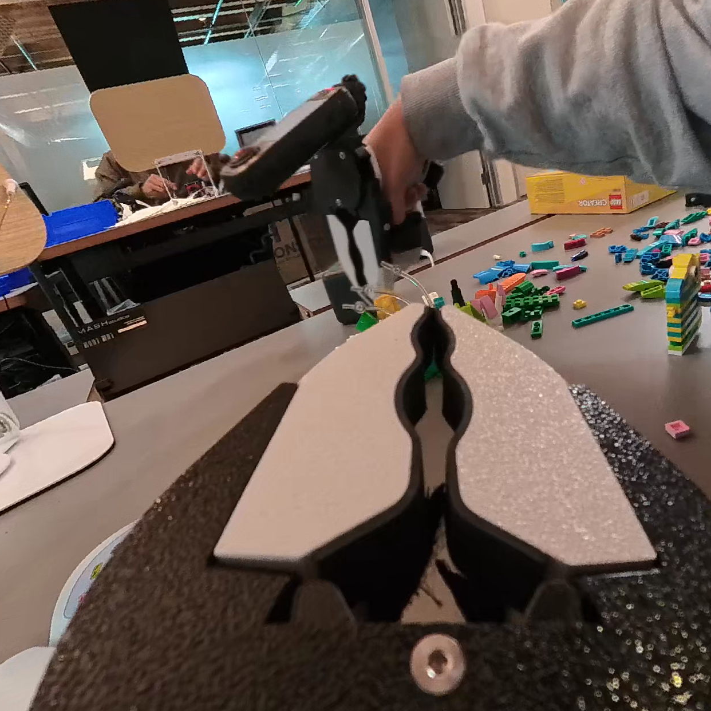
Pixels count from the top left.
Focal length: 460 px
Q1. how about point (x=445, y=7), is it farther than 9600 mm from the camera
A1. no

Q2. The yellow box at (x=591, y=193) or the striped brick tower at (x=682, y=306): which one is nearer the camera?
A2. the striped brick tower

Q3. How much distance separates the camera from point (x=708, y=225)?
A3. approximately 430 mm

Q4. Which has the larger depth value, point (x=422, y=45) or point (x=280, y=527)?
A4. point (x=422, y=45)

